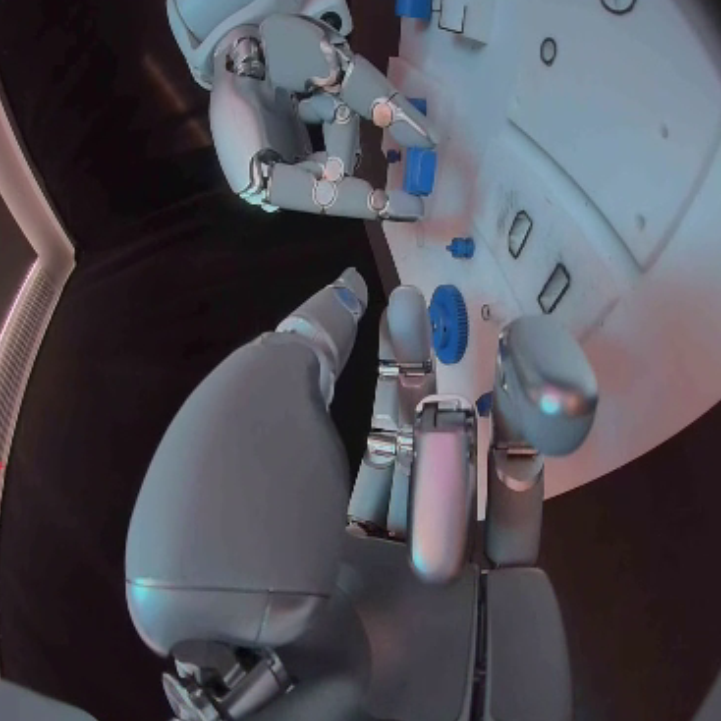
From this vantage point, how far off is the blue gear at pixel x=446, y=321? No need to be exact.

about 239 millimetres

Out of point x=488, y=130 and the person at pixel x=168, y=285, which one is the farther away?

not in frame

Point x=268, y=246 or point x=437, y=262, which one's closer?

point x=437, y=262

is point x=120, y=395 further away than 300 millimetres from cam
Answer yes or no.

yes

